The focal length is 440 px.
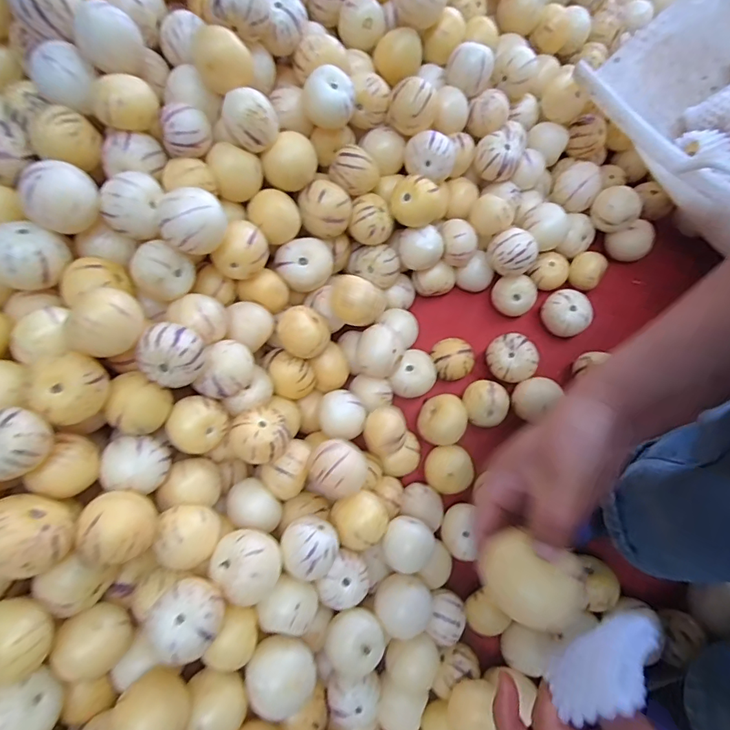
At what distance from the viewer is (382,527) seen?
1.333 ft

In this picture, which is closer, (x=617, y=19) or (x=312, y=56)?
(x=312, y=56)

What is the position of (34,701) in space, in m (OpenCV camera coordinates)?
(-0.219, 0.224, 0.296)

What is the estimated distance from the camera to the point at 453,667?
403 millimetres

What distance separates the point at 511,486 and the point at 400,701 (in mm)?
256

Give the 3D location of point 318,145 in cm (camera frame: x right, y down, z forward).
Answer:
(-4.8, -22.7, 46.0)

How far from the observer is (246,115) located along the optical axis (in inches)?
14.91

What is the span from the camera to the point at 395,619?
1.273ft

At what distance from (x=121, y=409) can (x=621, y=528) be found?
0.397 metres

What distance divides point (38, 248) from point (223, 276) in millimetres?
139

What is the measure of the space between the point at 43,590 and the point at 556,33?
2.486 feet

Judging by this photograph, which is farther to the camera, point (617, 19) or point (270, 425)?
point (617, 19)

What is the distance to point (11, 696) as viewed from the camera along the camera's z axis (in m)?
0.289

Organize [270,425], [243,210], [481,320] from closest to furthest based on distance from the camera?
[270,425], [243,210], [481,320]

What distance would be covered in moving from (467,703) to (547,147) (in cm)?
59.1

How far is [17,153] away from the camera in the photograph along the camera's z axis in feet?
1.194

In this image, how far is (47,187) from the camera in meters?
0.329

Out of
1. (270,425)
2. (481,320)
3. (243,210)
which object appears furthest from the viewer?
(481,320)

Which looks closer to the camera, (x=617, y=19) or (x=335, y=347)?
(x=335, y=347)

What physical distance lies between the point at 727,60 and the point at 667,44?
85mm

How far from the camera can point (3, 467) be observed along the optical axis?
11.09 inches

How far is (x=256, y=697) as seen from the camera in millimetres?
339

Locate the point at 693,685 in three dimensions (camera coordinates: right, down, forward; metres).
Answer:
(0.248, 0.242, 0.337)
